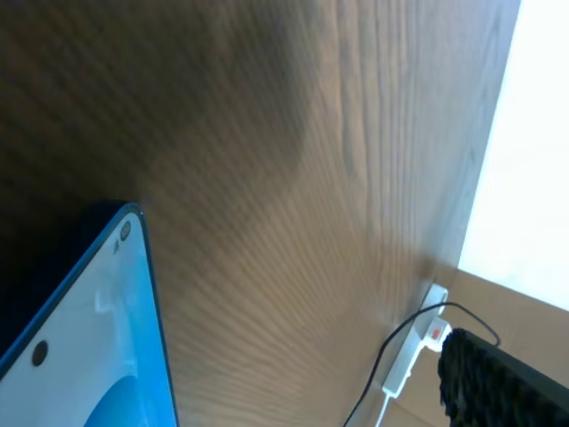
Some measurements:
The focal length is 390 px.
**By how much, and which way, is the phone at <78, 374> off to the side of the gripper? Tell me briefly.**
Should be 3.9 cm left.

